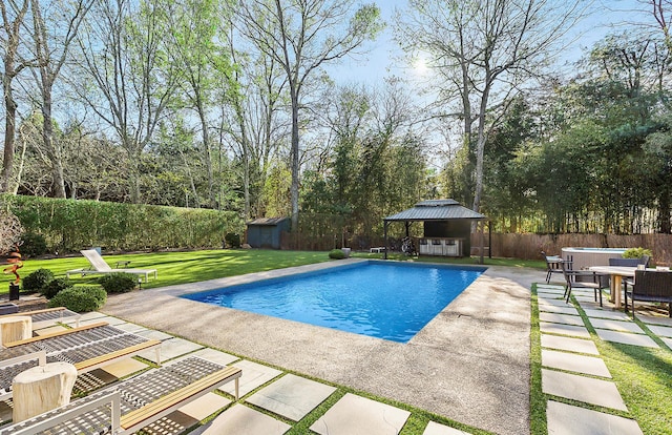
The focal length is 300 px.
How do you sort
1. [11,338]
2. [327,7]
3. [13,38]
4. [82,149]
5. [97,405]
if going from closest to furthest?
[97,405]
[11,338]
[13,38]
[82,149]
[327,7]

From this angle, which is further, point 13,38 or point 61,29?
point 61,29

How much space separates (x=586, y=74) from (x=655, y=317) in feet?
45.0

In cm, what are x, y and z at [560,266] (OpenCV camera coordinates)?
(783, 171, 1062)

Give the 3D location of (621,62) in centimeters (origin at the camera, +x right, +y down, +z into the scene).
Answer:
(1197, -650, 1276)

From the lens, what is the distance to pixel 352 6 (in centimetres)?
1900

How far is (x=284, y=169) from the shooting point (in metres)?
25.5

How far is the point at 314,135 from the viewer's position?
79.9ft

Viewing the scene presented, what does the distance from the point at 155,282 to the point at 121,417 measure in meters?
6.76

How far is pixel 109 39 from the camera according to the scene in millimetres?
14703

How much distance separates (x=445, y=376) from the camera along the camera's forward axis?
9.32 feet

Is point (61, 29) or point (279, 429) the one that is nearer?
point (279, 429)

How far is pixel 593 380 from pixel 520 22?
59.4ft

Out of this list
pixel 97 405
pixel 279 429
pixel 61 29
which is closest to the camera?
pixel 97 405

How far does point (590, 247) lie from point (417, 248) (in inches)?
303

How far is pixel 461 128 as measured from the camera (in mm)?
19969

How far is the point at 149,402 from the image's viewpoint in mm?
2031

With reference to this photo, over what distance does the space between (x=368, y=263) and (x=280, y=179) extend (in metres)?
14.1

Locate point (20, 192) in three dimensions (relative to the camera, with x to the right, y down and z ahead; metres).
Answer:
(-17.42, -1.36, 16.78)

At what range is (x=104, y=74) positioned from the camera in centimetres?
1512

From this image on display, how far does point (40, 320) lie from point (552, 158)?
54.0 ft

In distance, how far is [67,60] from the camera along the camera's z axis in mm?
12922

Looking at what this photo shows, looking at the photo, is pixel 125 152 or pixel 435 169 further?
pixel 435 169
